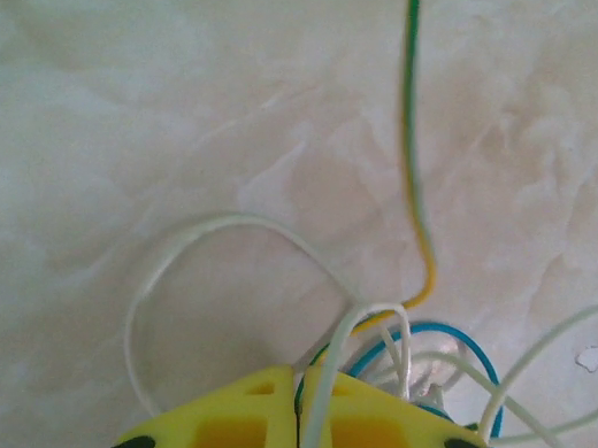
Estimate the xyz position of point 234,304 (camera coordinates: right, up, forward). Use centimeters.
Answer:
(-1.4, -1.8, 9.9)

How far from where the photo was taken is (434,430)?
0.067 meters

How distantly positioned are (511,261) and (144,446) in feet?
0.328

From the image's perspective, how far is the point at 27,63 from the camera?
0.090 metres

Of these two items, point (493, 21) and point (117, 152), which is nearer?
point (117, 152)

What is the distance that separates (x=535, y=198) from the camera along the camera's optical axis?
124 mm

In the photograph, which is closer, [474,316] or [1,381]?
[1,381]

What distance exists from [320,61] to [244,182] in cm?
3.5

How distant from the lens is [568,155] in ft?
0.422

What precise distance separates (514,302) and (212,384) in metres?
0.081

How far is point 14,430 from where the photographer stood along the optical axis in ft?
0.280

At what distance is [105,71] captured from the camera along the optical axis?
0.094 metres

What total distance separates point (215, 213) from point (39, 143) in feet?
0.124

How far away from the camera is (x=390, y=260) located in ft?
0.363

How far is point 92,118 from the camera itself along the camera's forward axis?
0.093m

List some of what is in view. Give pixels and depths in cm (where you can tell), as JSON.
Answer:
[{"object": "cables", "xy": [423, 361]}, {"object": "table", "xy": [108, 84], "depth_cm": 9.4}]

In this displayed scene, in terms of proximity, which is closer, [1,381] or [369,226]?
[1,381]

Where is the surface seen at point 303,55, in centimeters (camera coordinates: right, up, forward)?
(0.1, 4.0, 10.7)
